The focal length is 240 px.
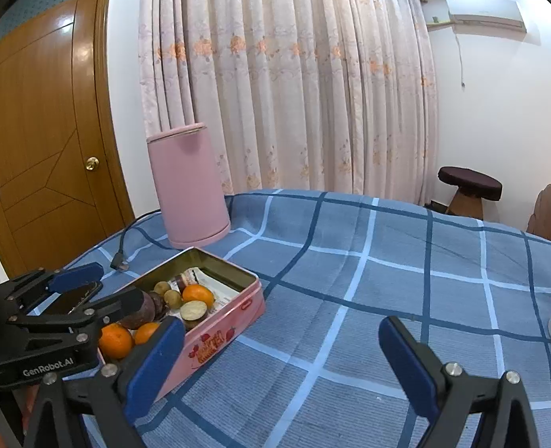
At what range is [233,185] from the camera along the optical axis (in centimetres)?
118.9

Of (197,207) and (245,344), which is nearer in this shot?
(245,344)

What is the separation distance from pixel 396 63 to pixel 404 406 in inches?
85.98

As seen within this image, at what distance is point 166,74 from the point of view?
2.666 feet

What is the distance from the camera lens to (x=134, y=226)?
0.52 metres

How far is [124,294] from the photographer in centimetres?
14.0

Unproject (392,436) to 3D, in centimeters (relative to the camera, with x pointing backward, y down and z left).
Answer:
(-12.5, 17.1, -9.7)

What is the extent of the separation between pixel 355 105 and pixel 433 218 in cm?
125.7

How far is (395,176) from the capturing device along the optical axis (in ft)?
6.08

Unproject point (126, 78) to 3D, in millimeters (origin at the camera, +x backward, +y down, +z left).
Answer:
(-797, -678, 666)

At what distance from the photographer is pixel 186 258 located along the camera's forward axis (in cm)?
35.6

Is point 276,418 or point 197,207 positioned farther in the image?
point 197,207

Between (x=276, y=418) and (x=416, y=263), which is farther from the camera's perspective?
(x=416, y=263)

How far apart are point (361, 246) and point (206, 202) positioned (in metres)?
0.29

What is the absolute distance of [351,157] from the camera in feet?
4.93

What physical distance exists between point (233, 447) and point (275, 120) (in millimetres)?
1306

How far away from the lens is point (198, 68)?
2.906ft

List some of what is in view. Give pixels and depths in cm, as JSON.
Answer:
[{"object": "pink electric kettle", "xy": [190, 185], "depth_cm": 42.0}, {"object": "pink metal tin", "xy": [223, 335], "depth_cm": 23.7}]
